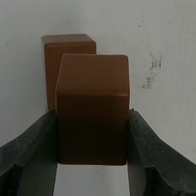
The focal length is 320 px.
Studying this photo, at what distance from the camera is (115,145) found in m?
0.134

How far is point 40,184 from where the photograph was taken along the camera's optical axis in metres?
0.105

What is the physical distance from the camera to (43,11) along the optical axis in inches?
7.71

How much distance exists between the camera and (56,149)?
5.36 inches

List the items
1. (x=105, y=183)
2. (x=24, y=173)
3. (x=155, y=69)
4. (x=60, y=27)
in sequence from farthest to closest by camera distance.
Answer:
(x=105, y=183)
(x=155, y=69)
(x=60, y=27)
(x=24, y=173)

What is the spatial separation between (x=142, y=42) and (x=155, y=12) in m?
0.022

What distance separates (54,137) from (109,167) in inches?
4.91

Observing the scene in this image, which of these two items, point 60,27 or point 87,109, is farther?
point 60,27

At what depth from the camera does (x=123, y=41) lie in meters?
0.214

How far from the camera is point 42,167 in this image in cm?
10.7

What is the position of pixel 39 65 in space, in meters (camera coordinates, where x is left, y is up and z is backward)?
(0.038, 0.021, -0.207)

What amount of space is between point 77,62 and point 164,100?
0.378 feet

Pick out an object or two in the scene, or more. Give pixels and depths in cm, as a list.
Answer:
- brown wooden block (92, 107): 12.7 cm

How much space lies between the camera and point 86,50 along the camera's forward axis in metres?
0.180

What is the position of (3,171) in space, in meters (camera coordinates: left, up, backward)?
(0.023, -0.018, -0.079)

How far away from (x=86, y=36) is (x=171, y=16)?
0.206ft

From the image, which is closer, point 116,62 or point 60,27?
point 116,62

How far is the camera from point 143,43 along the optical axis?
0.716ft
